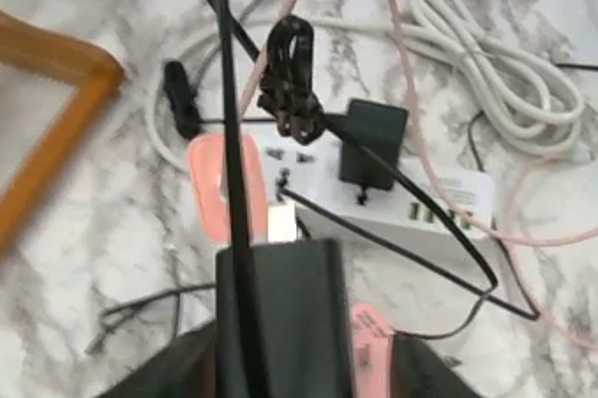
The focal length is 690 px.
Sliding the black power brick located at (302, 298) over to the black plug located at (177, 87) would move it in the image in this vertical direction: up.
the depth move for the black power brick located at (302, 298) to reach the black plug located at (177, 87), relative to the camera, is farther
Left/right direction to push the black plug located at (177, 87) to the black power brick located at (302, 298): right.
